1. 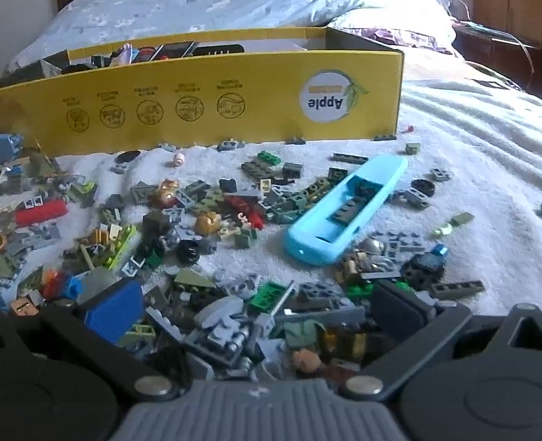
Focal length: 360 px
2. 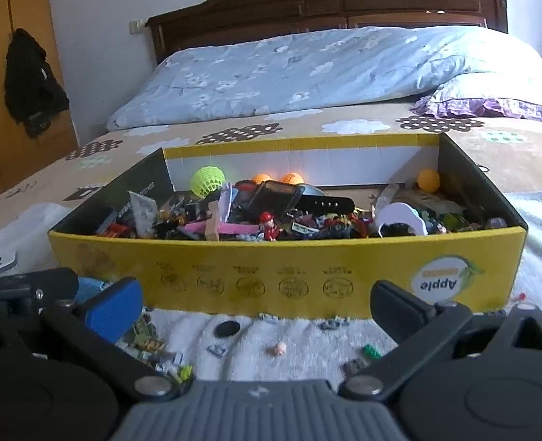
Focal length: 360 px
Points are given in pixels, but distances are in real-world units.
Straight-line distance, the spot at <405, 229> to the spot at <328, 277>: 8.5 cm.
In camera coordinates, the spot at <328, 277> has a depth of 31.5 cm.
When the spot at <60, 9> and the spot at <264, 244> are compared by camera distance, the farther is the spot at <60, 9>.
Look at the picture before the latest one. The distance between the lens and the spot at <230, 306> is 17.0 cm.
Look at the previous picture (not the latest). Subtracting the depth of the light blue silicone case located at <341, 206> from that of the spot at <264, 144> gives 11.6 cm.
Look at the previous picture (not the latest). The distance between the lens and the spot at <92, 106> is 32.1 cm.
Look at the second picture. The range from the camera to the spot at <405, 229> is 32.2 cm.
